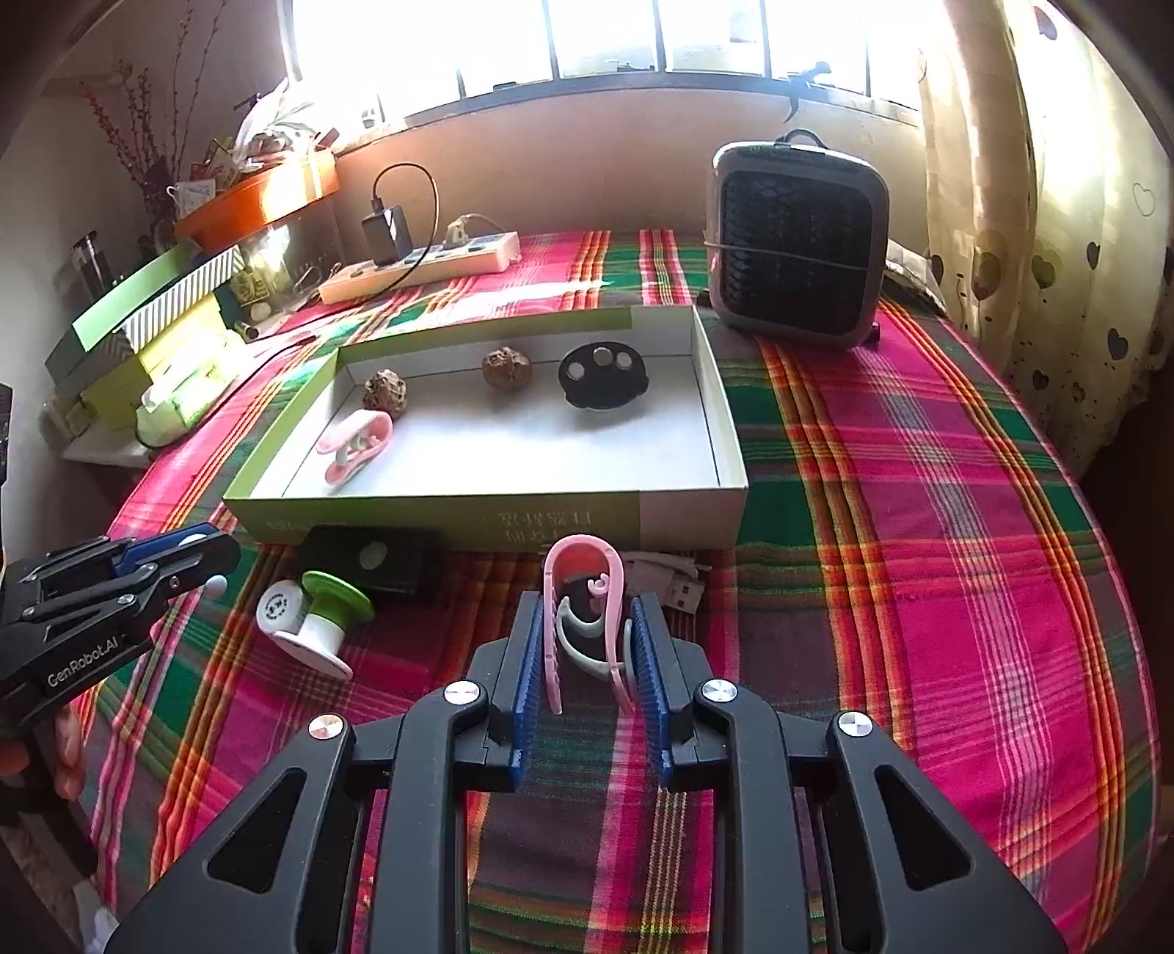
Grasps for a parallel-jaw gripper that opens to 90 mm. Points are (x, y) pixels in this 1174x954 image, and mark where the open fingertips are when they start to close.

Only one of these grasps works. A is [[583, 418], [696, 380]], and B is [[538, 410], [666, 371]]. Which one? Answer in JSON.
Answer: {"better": "B", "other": "slips"}

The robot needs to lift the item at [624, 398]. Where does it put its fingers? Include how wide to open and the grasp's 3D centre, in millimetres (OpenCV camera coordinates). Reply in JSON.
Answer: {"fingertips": [[546, 398], [660, 376]], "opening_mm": 64, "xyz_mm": [11, -57, 242]}

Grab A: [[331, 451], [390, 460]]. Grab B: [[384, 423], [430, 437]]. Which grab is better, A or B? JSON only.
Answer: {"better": "A", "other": "blocked"}

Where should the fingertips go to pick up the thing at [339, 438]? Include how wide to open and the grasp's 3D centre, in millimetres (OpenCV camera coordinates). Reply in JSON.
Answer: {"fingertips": [[305, 492], [419, 418]], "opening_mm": 79, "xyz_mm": [-124, -21, 230]}

